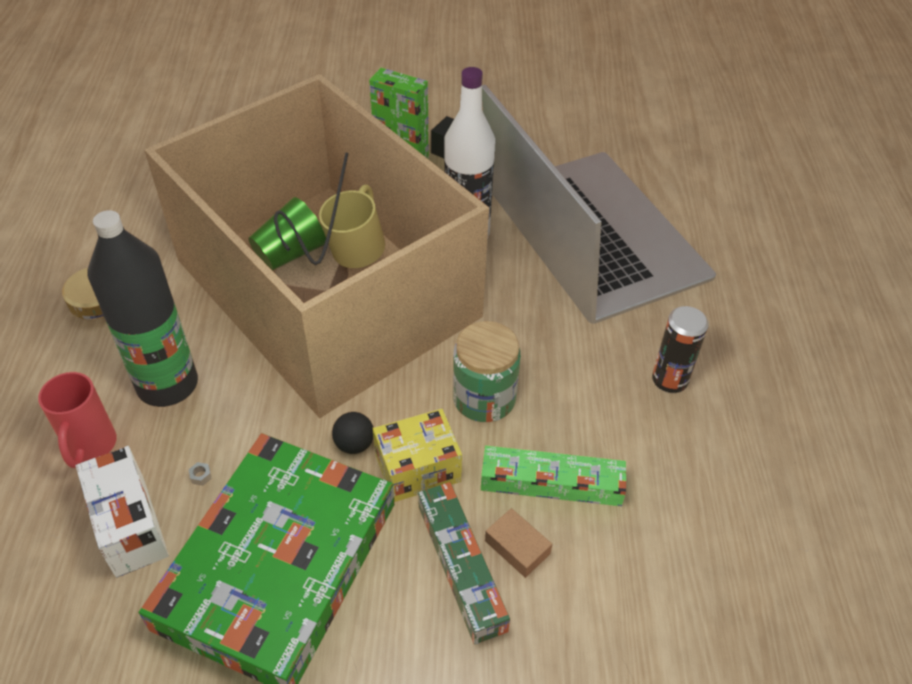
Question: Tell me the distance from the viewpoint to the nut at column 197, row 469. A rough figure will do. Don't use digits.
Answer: Forty-seven inches

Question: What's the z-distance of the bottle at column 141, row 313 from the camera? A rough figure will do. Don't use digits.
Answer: Forty-five inches

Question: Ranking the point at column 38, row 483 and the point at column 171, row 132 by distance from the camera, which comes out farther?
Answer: The point at column 171, row 132

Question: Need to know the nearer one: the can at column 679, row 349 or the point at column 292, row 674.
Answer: The point at column 292, row 674

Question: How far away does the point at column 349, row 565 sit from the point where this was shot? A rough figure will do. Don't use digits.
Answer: Forty-two inches

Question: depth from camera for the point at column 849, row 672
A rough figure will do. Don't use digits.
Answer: Forty-one inches

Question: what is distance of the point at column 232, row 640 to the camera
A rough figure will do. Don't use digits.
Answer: Forty inches

